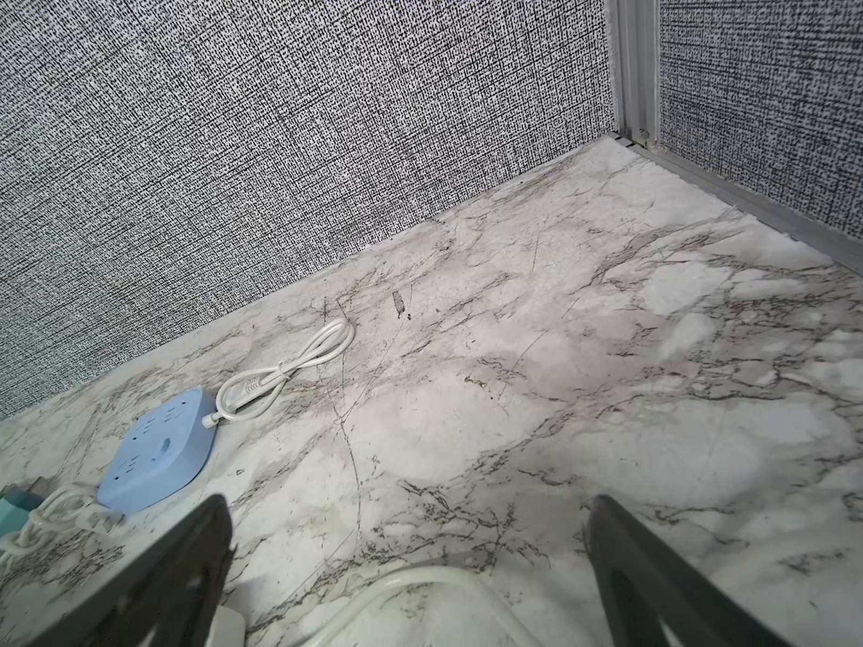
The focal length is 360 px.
(1) How much space is there between your fingertips and the blue socket block seen at column 166, row 446? Answer in cm. Answer in JSON.
Solution: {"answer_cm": 34.0}
